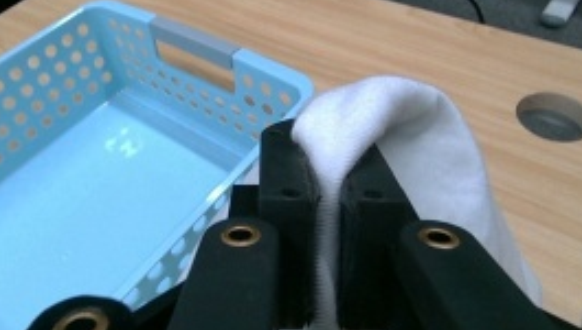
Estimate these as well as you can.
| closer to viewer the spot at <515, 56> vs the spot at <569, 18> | the spot at <515, 56> |
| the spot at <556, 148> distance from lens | 13 inches |
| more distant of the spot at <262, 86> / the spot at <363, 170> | the spot at <262, 86> |
